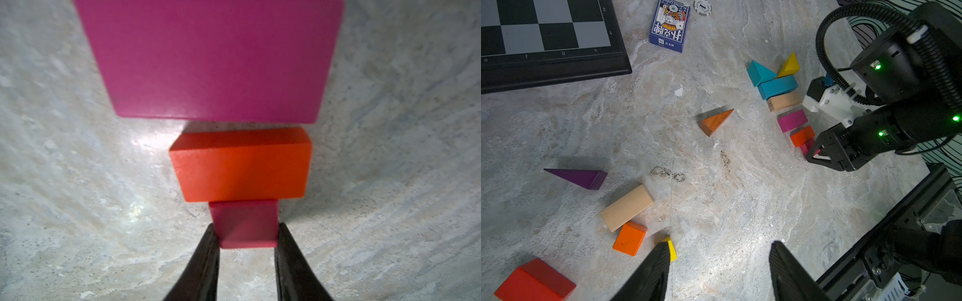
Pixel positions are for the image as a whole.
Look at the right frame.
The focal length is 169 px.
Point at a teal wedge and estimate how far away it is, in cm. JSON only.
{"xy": [759, 72], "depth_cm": 32.9}
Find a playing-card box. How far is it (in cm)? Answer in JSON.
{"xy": [670, 24], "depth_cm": 30.3}
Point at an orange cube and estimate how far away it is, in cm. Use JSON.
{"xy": [630, 238], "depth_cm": 21.4}
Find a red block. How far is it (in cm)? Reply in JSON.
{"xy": [532, 281], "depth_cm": 18.2}
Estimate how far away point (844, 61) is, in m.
0.446
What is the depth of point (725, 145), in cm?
30.7
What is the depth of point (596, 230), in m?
0.231
